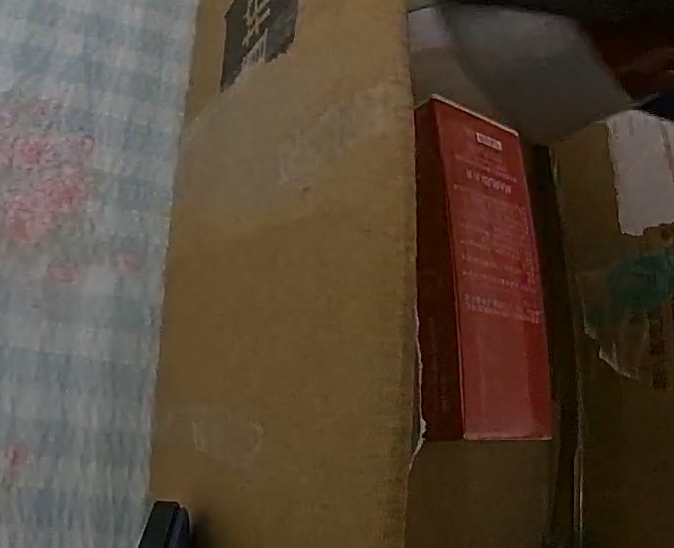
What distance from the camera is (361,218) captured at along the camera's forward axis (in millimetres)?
83

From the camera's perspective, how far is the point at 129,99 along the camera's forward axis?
0.18 meters

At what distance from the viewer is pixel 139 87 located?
0.18 metres

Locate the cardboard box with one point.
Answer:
(281, 317)

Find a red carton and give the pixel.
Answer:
(480, 277)

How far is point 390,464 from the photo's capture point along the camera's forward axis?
0.224 feet

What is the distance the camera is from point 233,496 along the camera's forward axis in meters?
0.10
